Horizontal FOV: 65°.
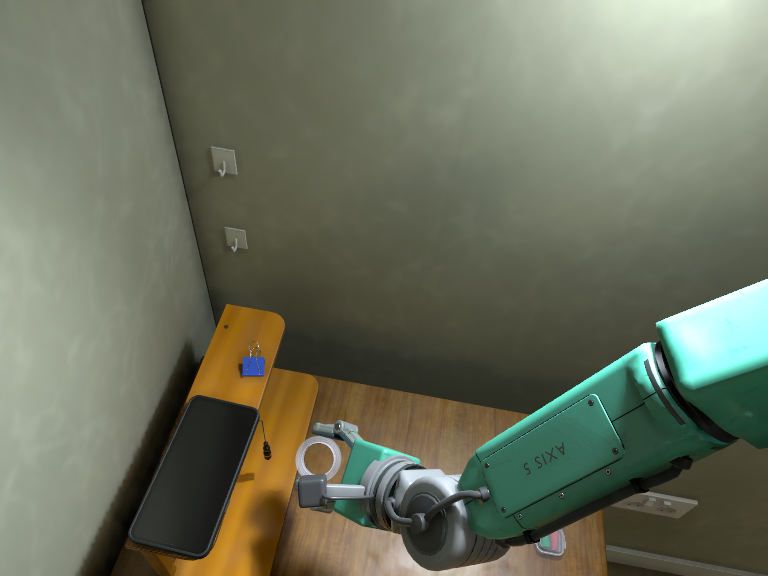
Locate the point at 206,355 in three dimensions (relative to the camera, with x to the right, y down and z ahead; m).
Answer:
(-0.216, 0.082, 0.732)

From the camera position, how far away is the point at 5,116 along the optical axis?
16.44 inches

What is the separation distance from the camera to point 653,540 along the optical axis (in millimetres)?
1375

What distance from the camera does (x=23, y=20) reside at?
0.419 m

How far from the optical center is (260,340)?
0.752 metres

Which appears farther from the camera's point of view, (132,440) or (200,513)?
(132,440)

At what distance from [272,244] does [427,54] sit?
1.138ft

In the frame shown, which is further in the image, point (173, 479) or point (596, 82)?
point (173, 479)

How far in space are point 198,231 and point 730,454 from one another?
3.106 feet

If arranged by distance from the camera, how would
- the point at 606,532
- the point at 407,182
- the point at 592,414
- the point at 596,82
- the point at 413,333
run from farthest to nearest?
the point at 606,532 → the point at 413,333 → the point at 407,182 → the point at 596,82 → the point at 592,414

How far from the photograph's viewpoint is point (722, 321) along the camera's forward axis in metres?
0.348

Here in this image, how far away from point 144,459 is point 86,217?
0.372m

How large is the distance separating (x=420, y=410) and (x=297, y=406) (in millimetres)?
177

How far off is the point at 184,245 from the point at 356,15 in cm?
38.5

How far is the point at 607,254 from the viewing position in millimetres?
725

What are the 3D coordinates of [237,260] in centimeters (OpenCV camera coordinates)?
(-20.6, -3.9, 84.5)

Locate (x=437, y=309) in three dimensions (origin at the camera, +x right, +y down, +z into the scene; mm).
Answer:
(76, 31, 857)

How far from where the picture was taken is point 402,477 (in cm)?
52.2

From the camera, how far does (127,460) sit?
725mm

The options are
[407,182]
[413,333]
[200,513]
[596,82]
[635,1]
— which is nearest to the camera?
[635,1]

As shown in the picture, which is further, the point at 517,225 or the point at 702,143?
the point at 517,225

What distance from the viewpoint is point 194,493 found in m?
0.615

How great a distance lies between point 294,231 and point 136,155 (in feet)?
0.737
